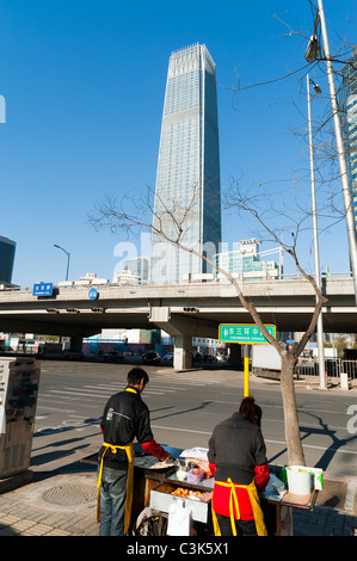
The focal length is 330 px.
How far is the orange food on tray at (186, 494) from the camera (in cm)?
340.6
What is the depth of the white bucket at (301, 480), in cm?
322.7
